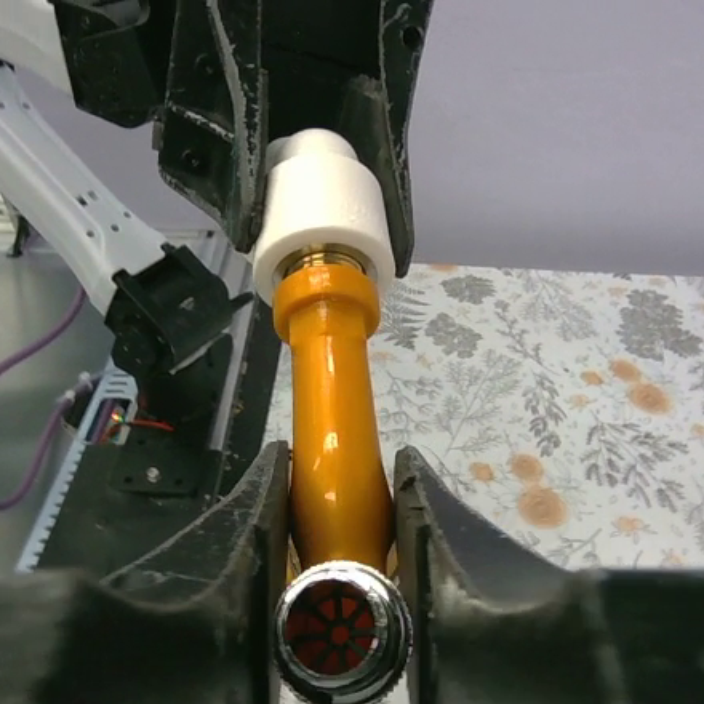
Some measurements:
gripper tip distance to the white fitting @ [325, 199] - 0.065 m
